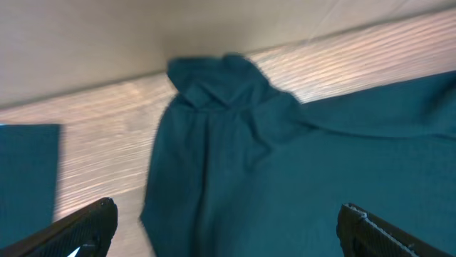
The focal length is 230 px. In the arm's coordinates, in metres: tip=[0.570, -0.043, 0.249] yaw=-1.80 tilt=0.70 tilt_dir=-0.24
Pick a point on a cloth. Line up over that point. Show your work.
Cloth: pixel (265, 159)
Where the gripper would land: (226, 193)
Offset right in the image ~ 0.058 m
Offset up in the image ~ 0.051 m
Image right, in the arm's axes = (cos(yaw), sin(yaw)) = (cos(-1.80), sin(-1.80)) = (-0.227, -0.974)
Image up, in the arm's axes = (-sin(yaw), cos(yaw)) = (0.974, -0.227)
Move = offset right * image right + offset up * image up = 0.058 * (-0.227, -0.974) + 0.051 * (0.974, -0.227) = (0.037, -0.068) m
Goal = tip + move = (0.570, -0.043) + (0.037, -0.068) = (0.607, -0.111) m
Length of the move = sqrt(0.037**2 + (-0.068)**2) = 0.077 m
Lined up to begin with (within 0.02 m)? 0.077 >= 0.02, so no
